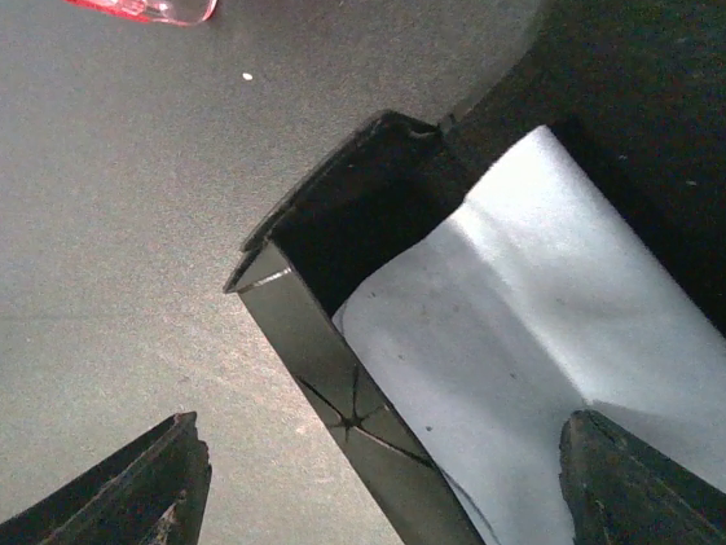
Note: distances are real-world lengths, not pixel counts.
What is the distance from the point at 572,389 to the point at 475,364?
18mm

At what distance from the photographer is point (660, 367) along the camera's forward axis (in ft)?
0.269

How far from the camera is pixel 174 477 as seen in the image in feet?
0.266

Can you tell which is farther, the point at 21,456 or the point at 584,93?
the point at 21,456

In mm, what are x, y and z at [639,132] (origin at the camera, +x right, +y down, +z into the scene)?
(49, -25, 87)

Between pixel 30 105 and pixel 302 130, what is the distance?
10.1 centimetres

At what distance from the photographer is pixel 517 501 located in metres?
0.092

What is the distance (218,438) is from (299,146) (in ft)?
0.279

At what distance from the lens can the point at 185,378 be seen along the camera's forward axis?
0.147 metres

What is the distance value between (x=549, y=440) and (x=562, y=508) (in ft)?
0.040

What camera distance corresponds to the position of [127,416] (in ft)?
0.528

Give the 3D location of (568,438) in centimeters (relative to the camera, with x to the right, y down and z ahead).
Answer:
(3.7, 3.0, 9.0)

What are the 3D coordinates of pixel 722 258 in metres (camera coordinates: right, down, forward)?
(0.062, -0.002, 0.085)

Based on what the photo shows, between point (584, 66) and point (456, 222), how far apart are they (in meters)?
0.036

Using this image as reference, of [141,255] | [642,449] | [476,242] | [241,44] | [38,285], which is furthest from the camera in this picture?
[38,285]

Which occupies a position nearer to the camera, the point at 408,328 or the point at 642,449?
the point at 642,449

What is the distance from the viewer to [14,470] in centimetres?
19.5

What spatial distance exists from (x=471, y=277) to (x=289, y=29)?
7.0 centimetres

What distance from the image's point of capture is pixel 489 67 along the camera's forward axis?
97 mm

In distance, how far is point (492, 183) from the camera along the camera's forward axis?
0.090 meters

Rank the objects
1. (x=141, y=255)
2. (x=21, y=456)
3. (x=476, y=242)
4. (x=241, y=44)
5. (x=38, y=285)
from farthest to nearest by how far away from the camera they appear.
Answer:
(x=21, y=456)
(x=38, y=285)
(x=141, y=255)
(x=241, y=44)
(x=476, y=242)

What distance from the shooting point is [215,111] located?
127 millimetres
